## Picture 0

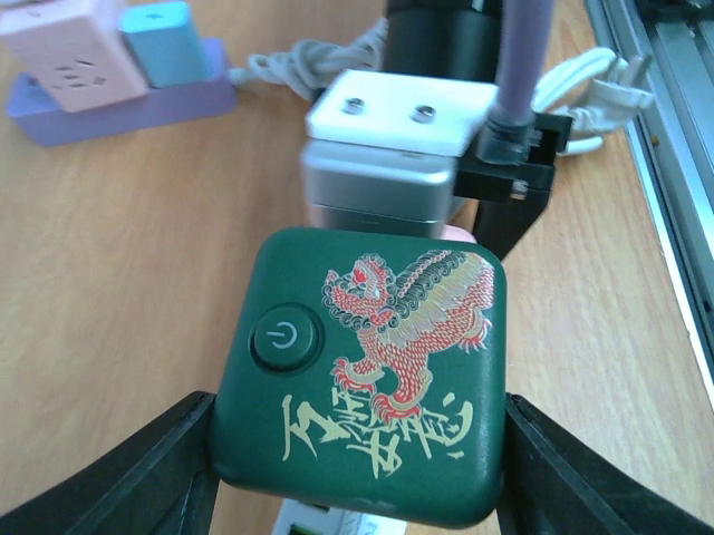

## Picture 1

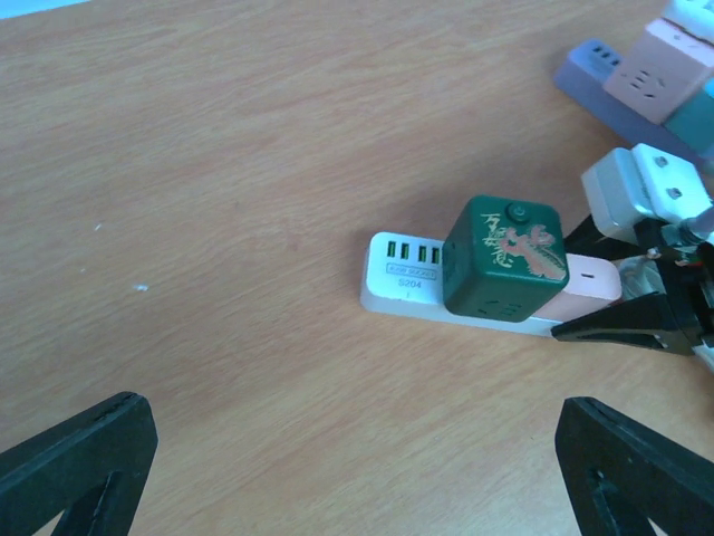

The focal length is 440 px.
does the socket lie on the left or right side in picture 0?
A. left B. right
A
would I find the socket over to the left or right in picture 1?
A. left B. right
B
